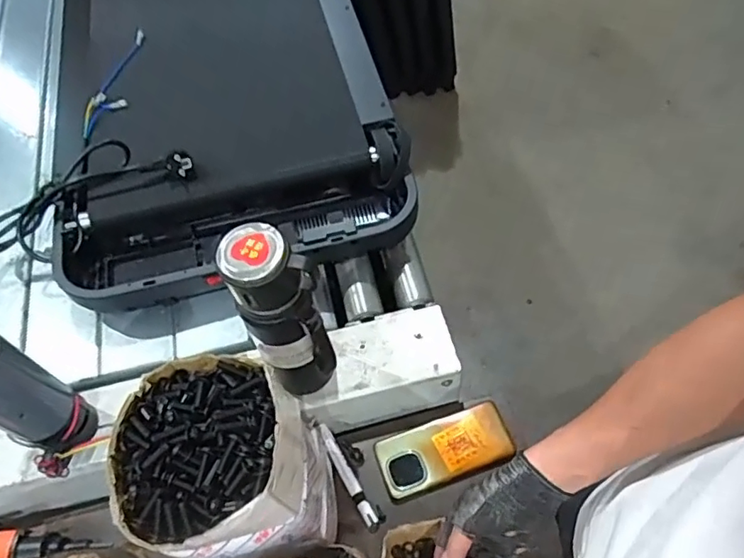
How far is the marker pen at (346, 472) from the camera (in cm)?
68.0
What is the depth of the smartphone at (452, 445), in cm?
69.5
